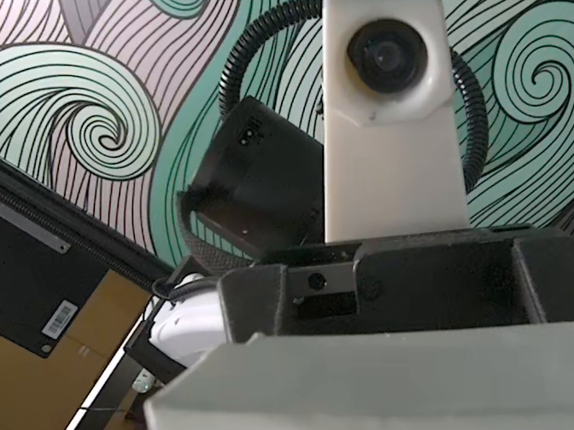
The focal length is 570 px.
<question>Tell me the depth offset from the spot at pixel (330,5) to the spot at pixel (61,280). Give it in inches.</question>
<answer>around 30.0 inches</answer>
<question>What's the distance from my viewpoint to the spot at pixel (134,71), in inches?</question>
<answer>around 28.2 inches</answer>
<question>Which of these is closer to the viewer: the spot at pixel (459,255) or the spot at pixel (537,130)?</question>
<answer>the spot at pixel (459,255)</answer>
<question>In terms of distance from the camera, by what margin does the spot at pixel (185,318) exceed the spot at pixel (413,258), in inches?</question>
<answer>around 10.6 inches</answer>
<question>In three-dimensional space, how far apart are the spot at pixel (459,255) and the spot at pixel (330,5), in inches?</question>
<answer>around 3.0 inches</answer>
<question>Checking: how far is the spot at pixel (61,280) from the spot at pixel (537,130), in inches?</question>
<answer>around 27.2 inches</answer>
<question>what is distance between the spot at pixel (413,258) and the spot at pixel (134,71)
Give it in inches.</question>
<answer>around 23.6 inches</answer>
